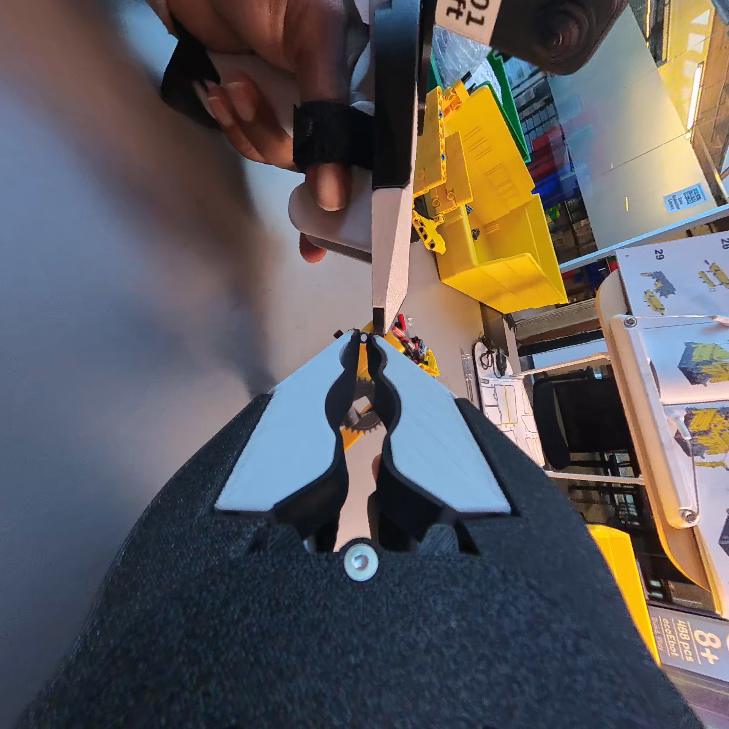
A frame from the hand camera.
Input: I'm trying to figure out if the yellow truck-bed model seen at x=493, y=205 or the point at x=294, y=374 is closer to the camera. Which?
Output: the point at x=294, y=374
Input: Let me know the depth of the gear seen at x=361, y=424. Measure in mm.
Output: 148 mm
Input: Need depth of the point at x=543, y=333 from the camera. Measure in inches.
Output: 93.7 in
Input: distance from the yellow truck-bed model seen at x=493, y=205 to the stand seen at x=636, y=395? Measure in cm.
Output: 39.7 cm
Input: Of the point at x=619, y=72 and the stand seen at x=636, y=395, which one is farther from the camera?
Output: the point at x=619, y=72
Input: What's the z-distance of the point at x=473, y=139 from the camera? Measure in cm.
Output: 40.7 cm
